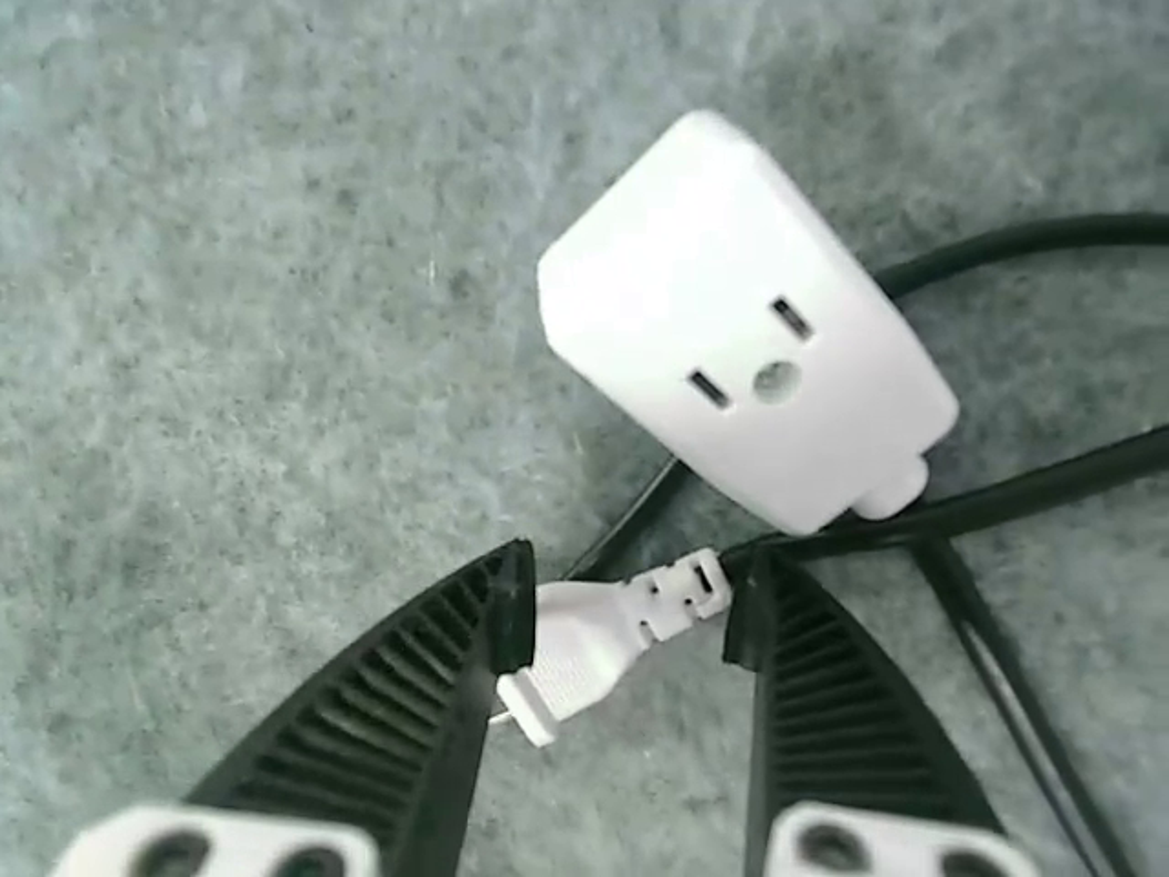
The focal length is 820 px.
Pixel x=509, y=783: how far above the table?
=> It's 0 millimeters up.
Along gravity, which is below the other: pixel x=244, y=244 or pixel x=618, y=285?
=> It's pixel x=244, y=244.
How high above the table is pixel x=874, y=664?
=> Its height is 26 millimeters.
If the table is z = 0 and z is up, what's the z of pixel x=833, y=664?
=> Its height is 27 millimeters.
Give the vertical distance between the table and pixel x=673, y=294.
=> Its height is 35 millimeters.
